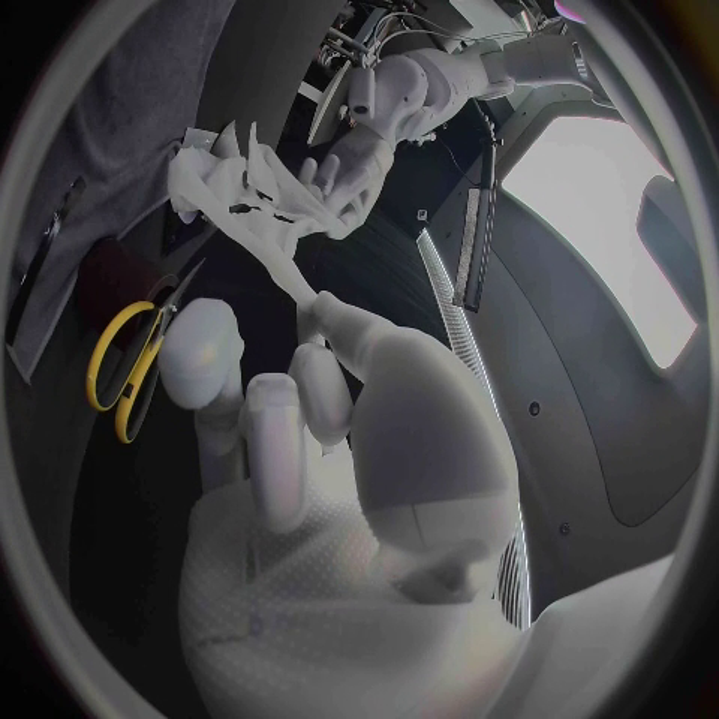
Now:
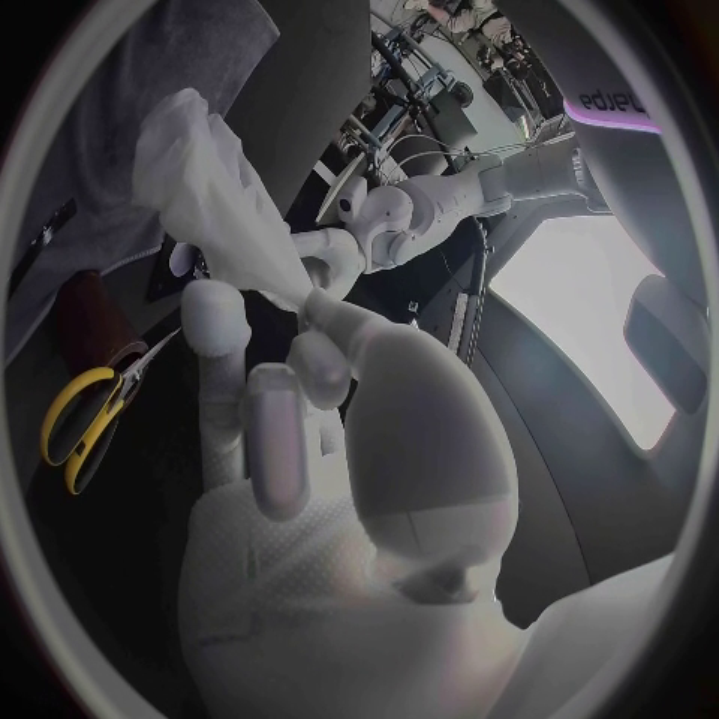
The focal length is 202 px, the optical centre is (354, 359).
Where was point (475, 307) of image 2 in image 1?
[488, 202]
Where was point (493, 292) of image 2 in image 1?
[505, 192]
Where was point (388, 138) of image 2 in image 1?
[374, 41]
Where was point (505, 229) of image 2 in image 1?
[514, 127]
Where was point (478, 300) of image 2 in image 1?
[490, 194]
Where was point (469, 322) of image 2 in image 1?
[482, 220]
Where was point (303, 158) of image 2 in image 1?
[289, 79]
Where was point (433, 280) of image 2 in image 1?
[440, 184]
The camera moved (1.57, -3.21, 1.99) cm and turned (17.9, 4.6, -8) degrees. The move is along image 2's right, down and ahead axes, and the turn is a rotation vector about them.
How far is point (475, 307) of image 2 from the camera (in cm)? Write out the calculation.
Match in image 1: (488, 202)
Lens distortion: too large to triangulate
Depth by eye ≈ 63.4 cm
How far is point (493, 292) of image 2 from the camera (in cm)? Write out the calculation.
Match in image 1: (505, 192)
Lens distortion: too large to triangulate
Depth by eye ≈ 179.6 cm
